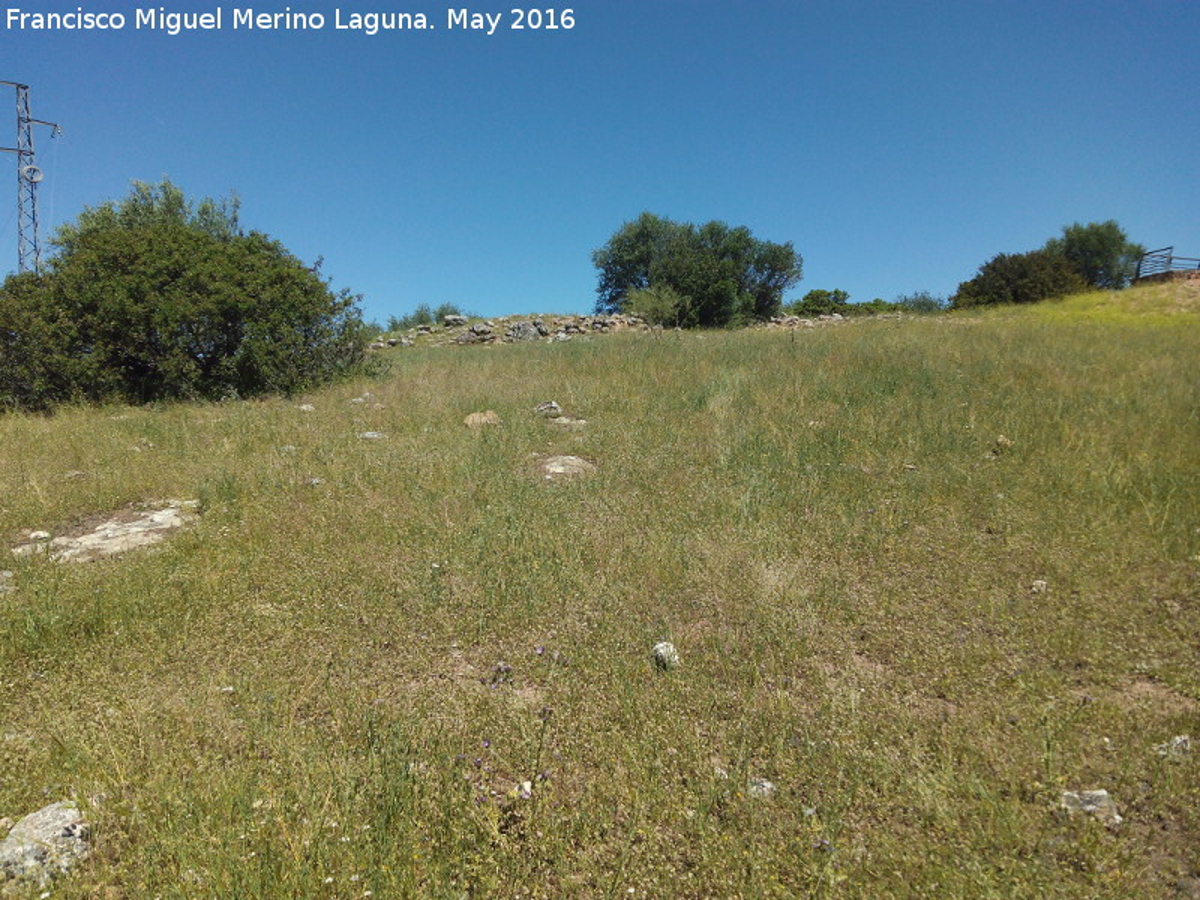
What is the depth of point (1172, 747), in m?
2.711
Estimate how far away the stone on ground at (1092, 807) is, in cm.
241.8
